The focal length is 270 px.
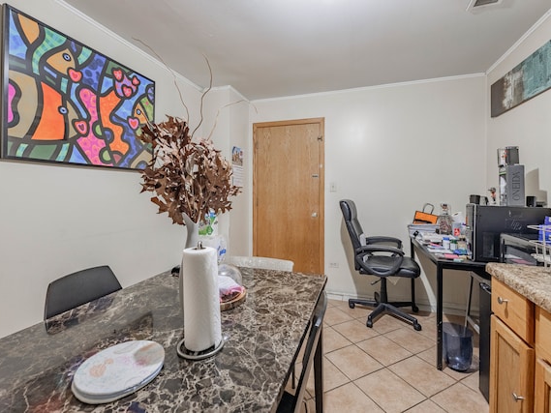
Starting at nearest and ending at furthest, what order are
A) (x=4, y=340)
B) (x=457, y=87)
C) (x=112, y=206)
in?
(x=4, y=340)
(x=112, y=206)
(x=457, y=87)

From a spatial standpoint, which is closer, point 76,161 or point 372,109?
point 76,161

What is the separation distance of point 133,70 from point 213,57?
0.65 meters

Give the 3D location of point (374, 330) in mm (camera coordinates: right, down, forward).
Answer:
(875, 1099, 2404)

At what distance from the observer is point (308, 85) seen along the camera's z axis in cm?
292

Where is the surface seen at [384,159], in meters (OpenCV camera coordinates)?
(1.18, -0.51, 2.93)

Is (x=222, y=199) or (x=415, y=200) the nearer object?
(x=222, y=199)

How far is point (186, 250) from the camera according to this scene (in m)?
0.75

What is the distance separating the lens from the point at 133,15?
1.75m

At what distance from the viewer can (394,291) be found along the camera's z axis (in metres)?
2.93

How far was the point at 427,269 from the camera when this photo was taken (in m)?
2.82

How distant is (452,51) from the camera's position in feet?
7.34

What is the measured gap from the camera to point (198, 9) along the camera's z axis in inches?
66.6

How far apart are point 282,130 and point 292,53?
1089 mm

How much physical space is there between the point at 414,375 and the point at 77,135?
270 centimetres

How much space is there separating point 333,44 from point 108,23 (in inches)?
63.8

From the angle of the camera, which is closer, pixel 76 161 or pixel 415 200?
pixel 76 161

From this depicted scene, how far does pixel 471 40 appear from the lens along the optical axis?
207 cm

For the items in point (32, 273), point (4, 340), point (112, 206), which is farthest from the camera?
point (112, 206)

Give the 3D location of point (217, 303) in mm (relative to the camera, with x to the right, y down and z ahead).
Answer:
(-169, 280, 779)

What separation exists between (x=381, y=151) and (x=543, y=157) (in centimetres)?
131

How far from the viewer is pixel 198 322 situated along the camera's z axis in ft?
2.44

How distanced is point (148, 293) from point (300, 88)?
2.62 meters
